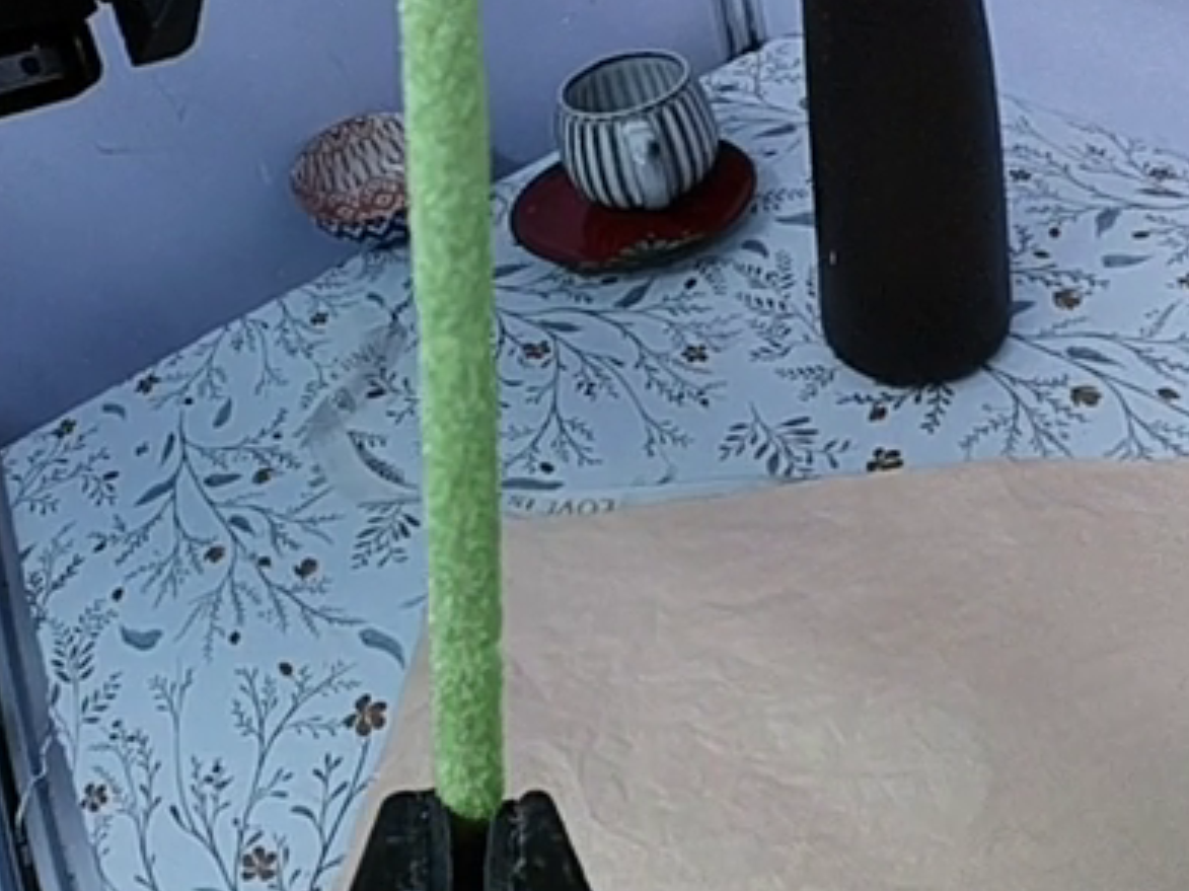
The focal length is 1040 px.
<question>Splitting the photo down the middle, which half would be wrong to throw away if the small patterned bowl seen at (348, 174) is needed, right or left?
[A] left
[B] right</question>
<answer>[A]</answer>
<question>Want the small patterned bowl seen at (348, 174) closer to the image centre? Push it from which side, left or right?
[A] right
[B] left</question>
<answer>[B]</answer>
